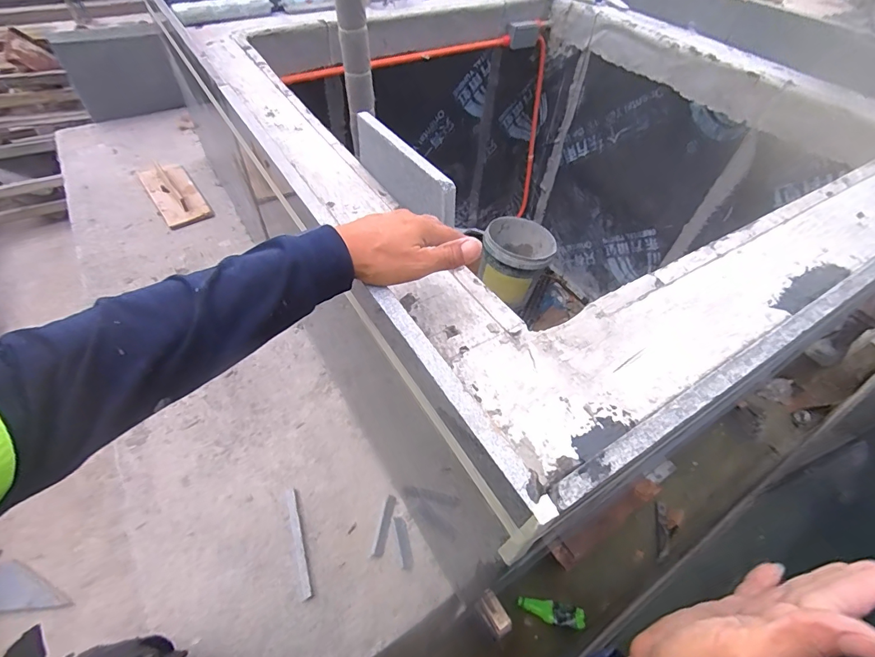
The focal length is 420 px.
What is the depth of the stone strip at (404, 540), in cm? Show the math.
Edges: (398, 516), (408, 570)
True size ≈ 9.4 cm
Size in pixels = √((408 - 398)² + (570 - 516)²) = 55 px
Depth = focal length · true size / size in pixels = 420 · 9.4 / 55 = 71.8 cm
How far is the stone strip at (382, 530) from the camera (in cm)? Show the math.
Edges: (392, 495), (375, 558)
True size ≈ 11.3 cm
Size in pixels = √((392 - 375)² + (558 - 495)²) = 65 px
Depth = focal length · true size / size in pixels = 420 · 11.3 / 65 = 73.0 cm
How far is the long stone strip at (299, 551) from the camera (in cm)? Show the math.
Edges: (290, 489), (307, 600)
True size ≈ 19.0 cm
Size in pixels = √((307 - 290)² + (600 - 489)²) = 112 px
Depth = focal length · true size / size in pixels = 420 · 19.0 / 112 = 71.2 cm
